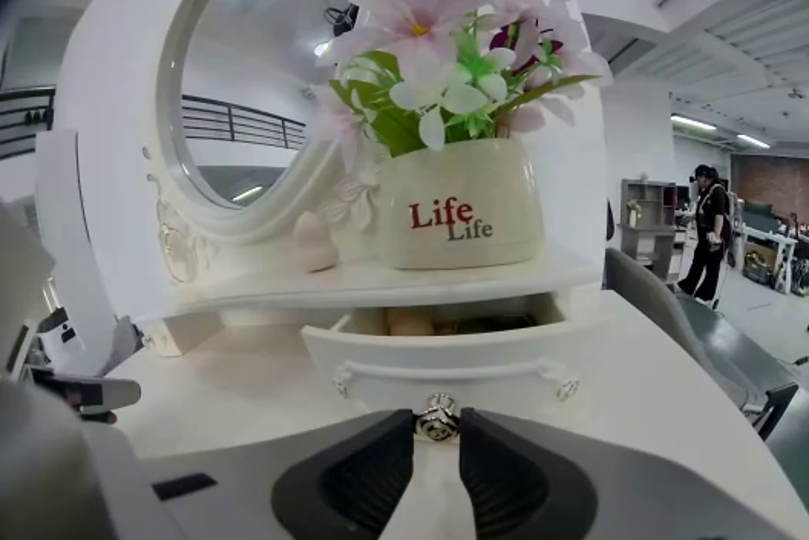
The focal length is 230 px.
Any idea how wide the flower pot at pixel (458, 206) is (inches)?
Approx. 2.9 inches.
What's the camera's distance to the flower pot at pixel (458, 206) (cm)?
Approx. 12.9 centimetres.
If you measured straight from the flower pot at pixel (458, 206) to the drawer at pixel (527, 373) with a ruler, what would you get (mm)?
Approx. 99 millimetres.
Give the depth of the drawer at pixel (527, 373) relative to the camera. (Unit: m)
Approx. 0.110 metres.
